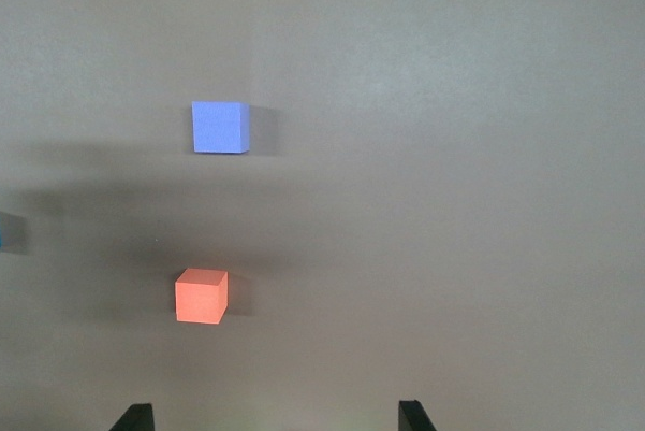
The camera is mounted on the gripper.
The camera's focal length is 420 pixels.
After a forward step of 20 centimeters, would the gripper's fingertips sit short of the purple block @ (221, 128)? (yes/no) Yes.
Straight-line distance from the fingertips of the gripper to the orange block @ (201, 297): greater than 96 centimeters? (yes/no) No.
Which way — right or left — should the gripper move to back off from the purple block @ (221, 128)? Right.
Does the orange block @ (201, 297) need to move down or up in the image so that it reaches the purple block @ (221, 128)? Up.
